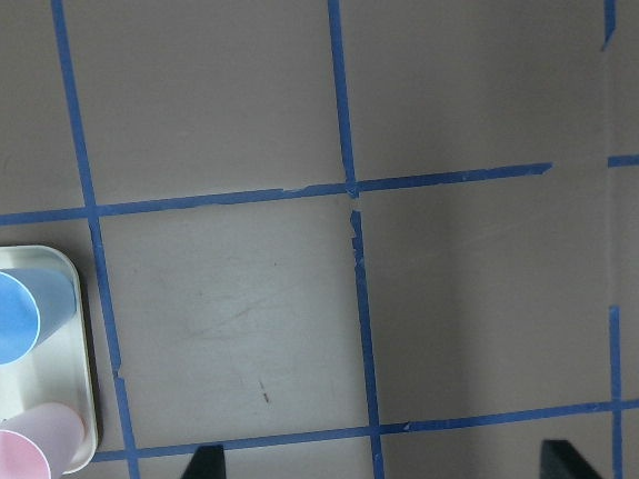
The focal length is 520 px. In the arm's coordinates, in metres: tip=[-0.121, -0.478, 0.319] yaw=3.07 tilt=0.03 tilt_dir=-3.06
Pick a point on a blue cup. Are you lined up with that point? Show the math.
Blue cup: pixel (9, 317)
Going straight down, the gripper lands at: (346, 291)
Offset right in the picture ≈ -0.304 m
Offset up in the picture ≈ -0.014 m
Picture right, in the arm's axes = (cos(yaw), sin(yaw)) = (cos(3.07), sin(3.07)) = (-0.997, 0.072)
Picture up, in the arm's axes = (-sin(yaw), cos(yaw)) = (-0.072, -0.997)
Move = offset right * picture right + offset up * picture up = -0.304 * (-0.997, 0.072) + (-0.014) * (-0.072, -0.997) = (0.304, -0.008) m
New position = tip + move = (-0.121, -0.478) + (0.304, -0.008) = (0.183, -0.486) m
Length of the move = sqrt(0.304^2 + (-0.008)^2) = 0.304 m
Lined up (within 0.02 m)? 0.304 >= 0.02, so no
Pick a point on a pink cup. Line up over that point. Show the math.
Pink cup: pixel (43, 455)
Going straight down, the gripper lands at: (346, 291)
Offset right in the picture ≈ -0.249 m
Offset up in the picture ≈ -0.116 m
Picture right, in the arm's axes = (cos(yaw), sin(yaw)) = (cos(3.07), sin(3.07)) = (-0.997, 0.072)
Picture up, in the arm's axes = (-sin(yaw), cos(yaw)) = (-0.072, -0.997)
Move = offset right * picture right + offset up * picture up = -0.249 * (-0.997, 0.072) + (-0.116) * (-0.072, -0.997) = (0.257, 0.098) m
New position = tip + move = (-0.121, -0.478) + (0.257, 0.098) = (0.136, -0.380) m
Length of the move = sqrt(0.257^2 + 0.098^2) = 0.275 m
Lined up before moving (within 0.02 m)? 0.275 >= 0.02, so no
